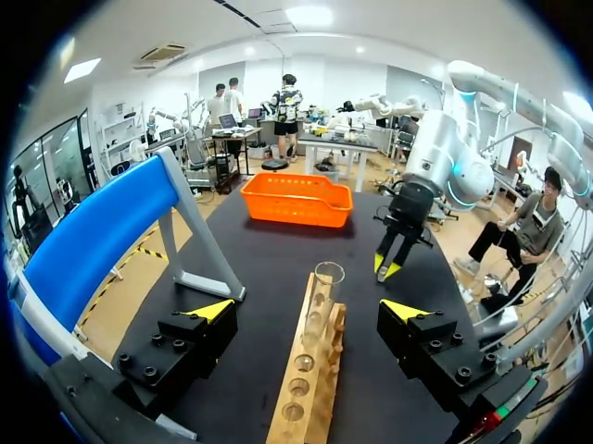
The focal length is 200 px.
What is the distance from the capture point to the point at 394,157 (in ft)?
13.680

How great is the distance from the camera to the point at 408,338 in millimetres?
69

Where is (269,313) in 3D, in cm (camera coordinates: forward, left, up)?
(31.6, 6.3, -14.1)

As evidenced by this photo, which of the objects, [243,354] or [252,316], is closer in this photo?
[243,354]

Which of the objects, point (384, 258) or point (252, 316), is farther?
point (384, 258)

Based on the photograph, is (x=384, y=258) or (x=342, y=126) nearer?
(x=384, y=258)

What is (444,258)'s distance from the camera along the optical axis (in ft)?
1.443

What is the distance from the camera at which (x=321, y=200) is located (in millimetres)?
465

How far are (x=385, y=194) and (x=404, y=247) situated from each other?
2.207 m

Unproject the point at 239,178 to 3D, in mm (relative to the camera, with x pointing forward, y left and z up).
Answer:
(2676, 961, 767)

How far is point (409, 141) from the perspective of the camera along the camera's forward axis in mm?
3013

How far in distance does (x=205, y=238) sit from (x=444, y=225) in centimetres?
254.8

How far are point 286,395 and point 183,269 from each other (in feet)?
1.152

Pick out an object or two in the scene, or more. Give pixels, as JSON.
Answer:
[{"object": "tube", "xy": [326, 288]}]

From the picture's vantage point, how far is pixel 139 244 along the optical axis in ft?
4.882

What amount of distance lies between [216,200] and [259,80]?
4027 mm

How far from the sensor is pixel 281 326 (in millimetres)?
298

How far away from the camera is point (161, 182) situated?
18.3cm
